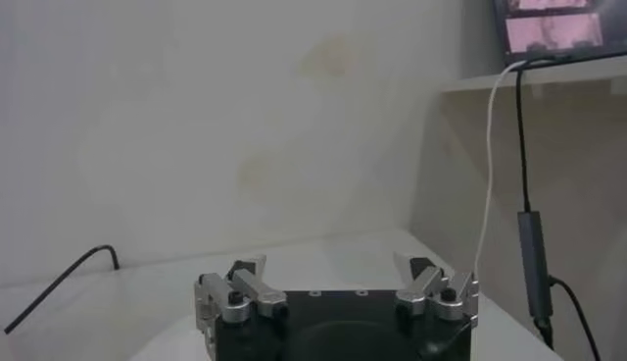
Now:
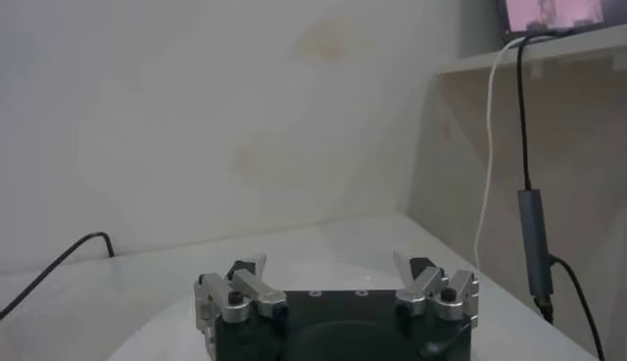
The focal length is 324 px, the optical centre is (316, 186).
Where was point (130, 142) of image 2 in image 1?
[137, 157]
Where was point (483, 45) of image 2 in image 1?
[484, 65]
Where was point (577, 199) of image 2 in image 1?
[578, 217]
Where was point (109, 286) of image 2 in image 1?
[113, 300]
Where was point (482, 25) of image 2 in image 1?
[483, 45]
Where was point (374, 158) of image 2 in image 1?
[376, 174]
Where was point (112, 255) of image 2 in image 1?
[117, 268]
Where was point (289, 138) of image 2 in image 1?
[293, 154]
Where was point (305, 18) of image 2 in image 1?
[310, 38]
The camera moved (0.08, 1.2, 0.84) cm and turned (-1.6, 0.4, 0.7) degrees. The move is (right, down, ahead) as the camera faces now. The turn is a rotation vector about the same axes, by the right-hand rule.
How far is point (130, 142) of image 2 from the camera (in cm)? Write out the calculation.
Same point in image 1: (137, 157)
Lens distortion: small
Corrected for the turn = (137, 157) rotated by (1.6, -0.4, -0.7) degrees = (133, 150)
Disparity in y = 150 - 142 = 8 px, too small to triangulate
Depth by eye ~ 52.5 cm
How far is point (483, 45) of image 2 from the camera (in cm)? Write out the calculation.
Same point in image 1: (484, 65)
Lens distortion: small
Corrected for the turn = (484, 65) rotated by (1.6, -0.4, -0.7) degrees = (481, 53)
Disparity in y = 53 - 45 = 8 px, too small to triangulate
Depth by eye ~ 60.3 cm
